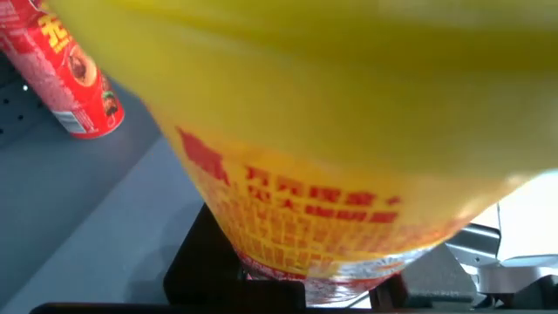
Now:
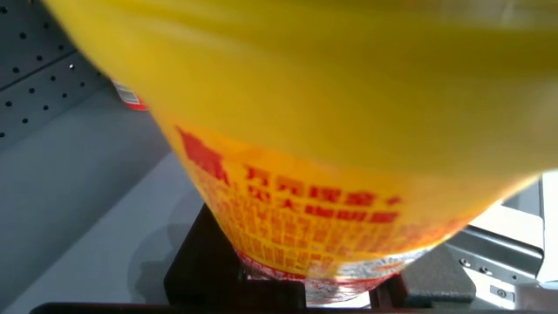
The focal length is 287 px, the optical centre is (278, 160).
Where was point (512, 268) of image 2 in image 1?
[475, 251]
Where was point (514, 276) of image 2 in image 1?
[478, 258]
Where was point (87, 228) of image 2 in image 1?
[35, 274]
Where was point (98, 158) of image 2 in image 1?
[44, 195]
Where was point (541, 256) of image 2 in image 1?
[498, 236]
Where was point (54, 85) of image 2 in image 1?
out of view
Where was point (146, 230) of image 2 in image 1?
[102, 266]
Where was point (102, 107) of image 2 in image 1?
[46, 139]
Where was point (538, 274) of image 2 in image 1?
[498, 253]
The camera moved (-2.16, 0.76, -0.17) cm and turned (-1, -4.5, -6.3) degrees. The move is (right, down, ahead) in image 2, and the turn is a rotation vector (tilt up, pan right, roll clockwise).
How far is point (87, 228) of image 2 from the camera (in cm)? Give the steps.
Same point in image 1: (35, 274)
Lens distortion: small
With the camera's turn undone = (35, 274) rotated by (1, 4.5, 6.3) degrees = (63, 237)
Shift in x = 63 − 87 = -24 px
Pixels from centre = 63 − 278 = -215 px
Depth = (focal length × move right − pixels from centre × move ahead) / shift = (287 × (-2.16) − (-215) × (-0.17)) / (-24) = (-619.92 − 36.55) / (-24) = -656.47 / (-24) = 27.4 cm
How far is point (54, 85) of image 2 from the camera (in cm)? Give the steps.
Same point in image 1: out of view, so can't triangulate
Depth ≈ 33.0 cm
